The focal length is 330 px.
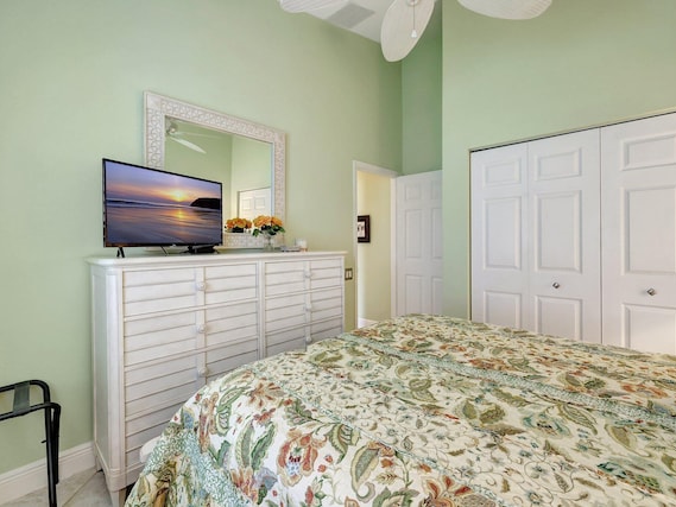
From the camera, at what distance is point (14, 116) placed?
65.8 inches

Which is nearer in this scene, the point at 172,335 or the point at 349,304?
the point at 172,335

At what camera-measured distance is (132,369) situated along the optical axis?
5.25 feet

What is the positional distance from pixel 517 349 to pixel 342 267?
156 cm

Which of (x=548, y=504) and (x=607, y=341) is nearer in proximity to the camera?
(x=548, y=504)

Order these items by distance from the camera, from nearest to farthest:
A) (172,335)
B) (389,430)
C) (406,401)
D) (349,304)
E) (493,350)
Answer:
(389,430), (406,401), (493,350), (172,335), (349,304)

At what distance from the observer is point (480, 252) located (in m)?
2.91

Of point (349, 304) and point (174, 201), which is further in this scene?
point (349, 304)

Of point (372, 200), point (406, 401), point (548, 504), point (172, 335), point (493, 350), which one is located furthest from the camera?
point (372, 200)

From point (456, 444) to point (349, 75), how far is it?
141 inches

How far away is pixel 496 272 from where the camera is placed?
2.83 m

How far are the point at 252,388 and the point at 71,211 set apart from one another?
155 cm

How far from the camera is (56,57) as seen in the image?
5.83 feet

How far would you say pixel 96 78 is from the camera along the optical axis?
1.90 meters

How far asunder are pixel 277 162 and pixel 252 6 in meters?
1.23

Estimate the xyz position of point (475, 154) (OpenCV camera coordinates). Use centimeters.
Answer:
(124, -88, 292)

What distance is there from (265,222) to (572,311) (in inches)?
96.2

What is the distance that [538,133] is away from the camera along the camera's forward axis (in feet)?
8.34

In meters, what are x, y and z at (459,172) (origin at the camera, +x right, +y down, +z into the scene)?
(1.11, -0.74, 2.99)

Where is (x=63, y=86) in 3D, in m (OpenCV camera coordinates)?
(-1.49, -0.91, 1.80)

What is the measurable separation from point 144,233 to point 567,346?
2.26m

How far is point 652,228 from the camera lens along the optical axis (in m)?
2.15

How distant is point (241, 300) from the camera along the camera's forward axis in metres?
2.05
